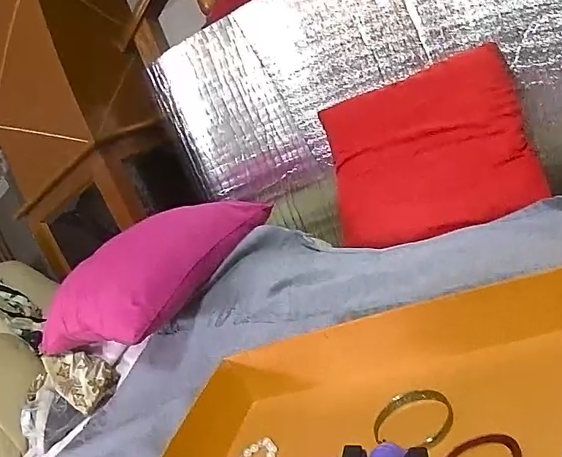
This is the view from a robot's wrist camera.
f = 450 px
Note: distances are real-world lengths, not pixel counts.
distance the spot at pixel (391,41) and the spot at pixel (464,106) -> Roughly 0.233 m in a straight line.
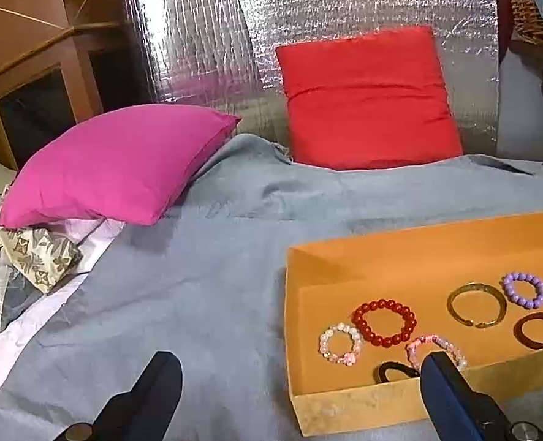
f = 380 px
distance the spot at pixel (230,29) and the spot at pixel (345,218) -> Roughly 0.667 m in a straight line.
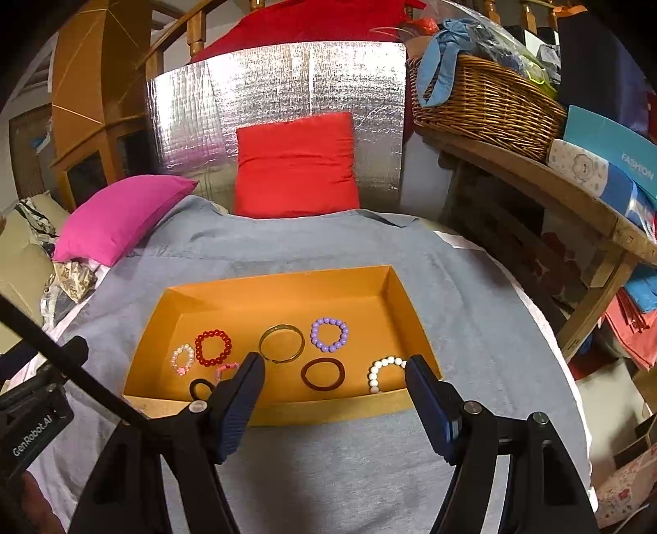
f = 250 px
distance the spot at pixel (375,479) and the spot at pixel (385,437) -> Roughly 0.051 m in a straight line.
